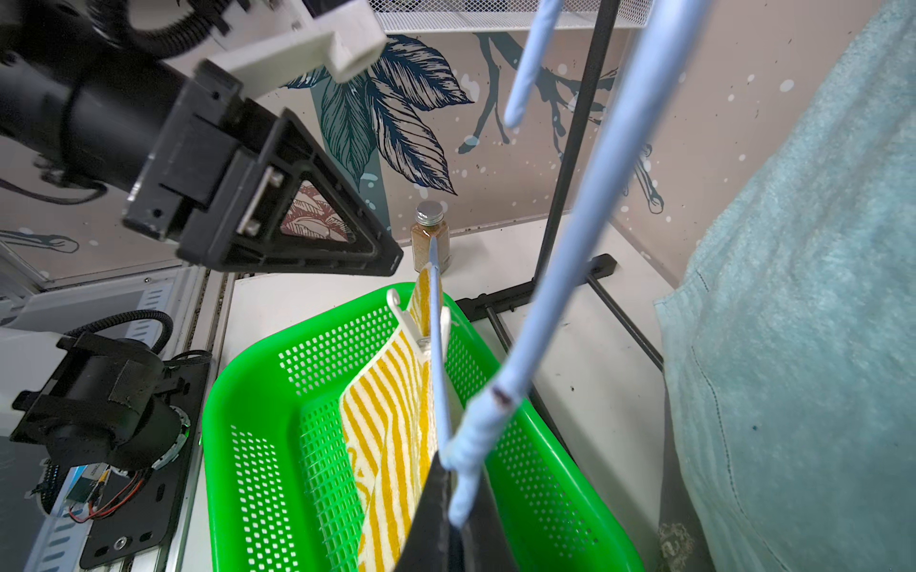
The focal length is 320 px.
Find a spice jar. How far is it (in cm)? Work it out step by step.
Pixel: (431, 225)
Edge pixels: (411, 237), (448, 235)
Apparent size = √((448 − 411)² + (237 − 235)²) = 37 px
True size ≈ 5.8 cm
Distance from the camera = focal length × true size / apparent size = 320 × 5.8 / 37 = 50.2 cm
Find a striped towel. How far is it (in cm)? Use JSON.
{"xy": [386, 400], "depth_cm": 26.1}
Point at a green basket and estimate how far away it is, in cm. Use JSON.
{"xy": [281, 487], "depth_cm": 32.5}
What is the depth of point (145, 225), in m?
0.115
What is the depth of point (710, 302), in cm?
28.7
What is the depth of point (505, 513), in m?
0.337
